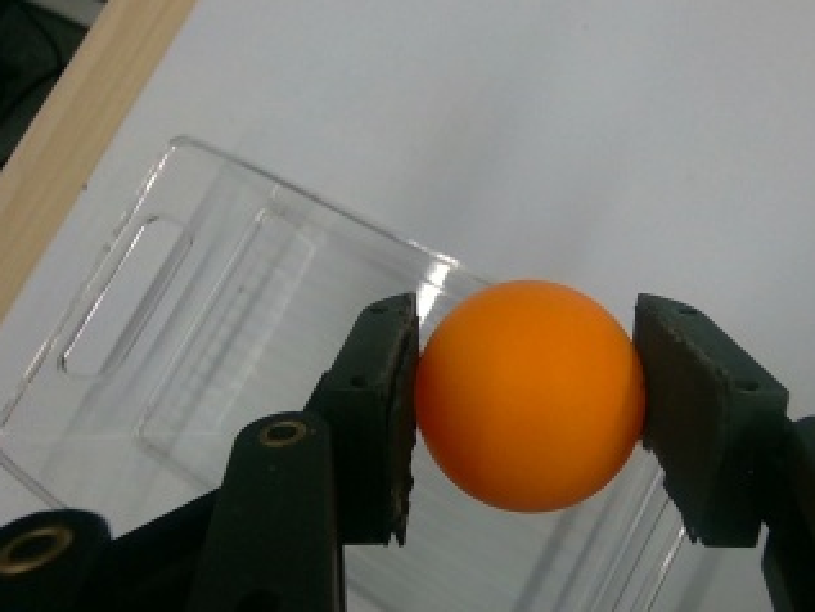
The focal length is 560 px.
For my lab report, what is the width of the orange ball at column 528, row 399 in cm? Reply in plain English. It's about 3.4 cm across.
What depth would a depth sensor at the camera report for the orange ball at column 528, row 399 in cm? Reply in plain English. It's roughly 7.6 cm from the lens.
